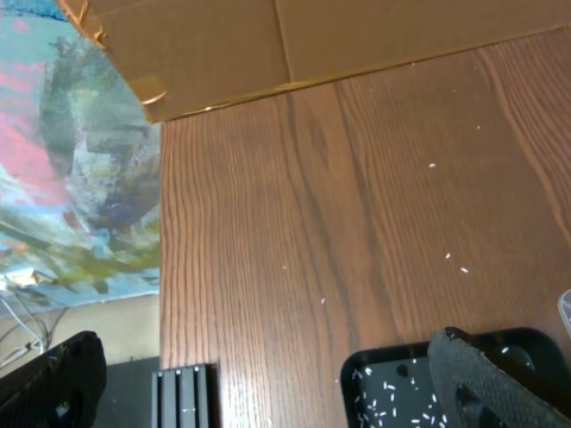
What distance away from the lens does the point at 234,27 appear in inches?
17.95

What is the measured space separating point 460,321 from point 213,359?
10.15 inches

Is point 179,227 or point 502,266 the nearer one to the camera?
point 502,266

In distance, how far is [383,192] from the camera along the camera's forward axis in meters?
0.466

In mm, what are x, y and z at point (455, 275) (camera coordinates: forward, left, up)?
(412, -176, -64)

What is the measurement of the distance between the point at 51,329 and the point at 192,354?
116.4 cm

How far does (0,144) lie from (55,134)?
0.092 meters

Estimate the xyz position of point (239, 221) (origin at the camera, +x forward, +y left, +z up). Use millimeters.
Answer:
(479, 58, -10)

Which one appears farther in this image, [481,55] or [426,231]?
[481,55]

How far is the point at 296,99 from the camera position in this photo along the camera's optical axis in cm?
54.8

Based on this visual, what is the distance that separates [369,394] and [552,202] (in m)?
0.284

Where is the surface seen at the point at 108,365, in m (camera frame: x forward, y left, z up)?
(1.168, 0.551, -0.473)

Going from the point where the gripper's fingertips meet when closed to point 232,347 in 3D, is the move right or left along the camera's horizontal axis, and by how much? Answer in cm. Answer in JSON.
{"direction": "left", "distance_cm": 5.1}

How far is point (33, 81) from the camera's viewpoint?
1.613 feet

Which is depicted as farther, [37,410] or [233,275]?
[233,275]

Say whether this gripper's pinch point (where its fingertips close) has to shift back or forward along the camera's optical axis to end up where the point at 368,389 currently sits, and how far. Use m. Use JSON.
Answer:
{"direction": "forward", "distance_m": 0.282}

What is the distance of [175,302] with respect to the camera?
1.468 ft

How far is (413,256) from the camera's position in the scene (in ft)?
1.403

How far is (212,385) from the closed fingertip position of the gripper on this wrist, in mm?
345

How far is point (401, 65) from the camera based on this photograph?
0.544 metres

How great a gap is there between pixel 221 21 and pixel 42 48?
0.224 metres

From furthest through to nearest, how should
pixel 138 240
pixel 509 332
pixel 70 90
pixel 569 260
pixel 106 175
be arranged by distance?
pixel 138 240 > pixel 106 175 > pixel 70 90 > pixel 569 260 > pixel 509 332

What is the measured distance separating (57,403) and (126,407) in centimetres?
122.5

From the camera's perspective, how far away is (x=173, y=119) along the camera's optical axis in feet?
1.872

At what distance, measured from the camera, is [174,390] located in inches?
15.19

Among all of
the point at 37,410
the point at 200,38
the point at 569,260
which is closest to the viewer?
the point at 37,410

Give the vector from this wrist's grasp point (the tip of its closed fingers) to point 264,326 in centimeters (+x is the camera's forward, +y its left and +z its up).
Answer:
(32.5, 1.7, -8.8)
